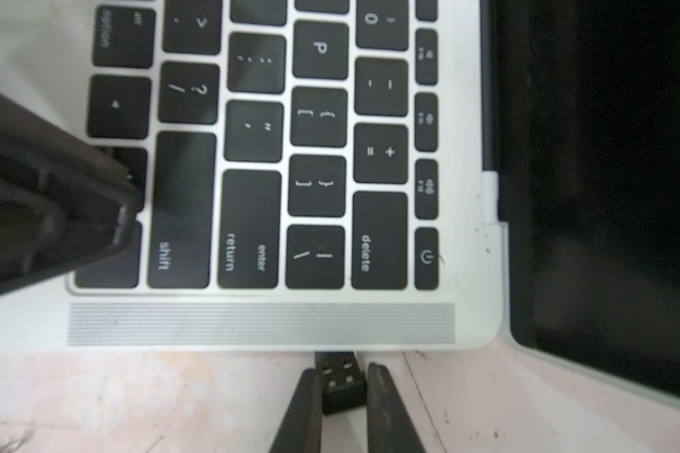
A straight line from the receiver seen at (339, 387) to the black key seen at (251, 218) would be 0.051 meters long.
In real life, the dotted speaker strip is about 0.105 meters long.
The black key measures 0.016 meters across.
Relative to the camera, the laptop sits at a depth of 0.095 meters.
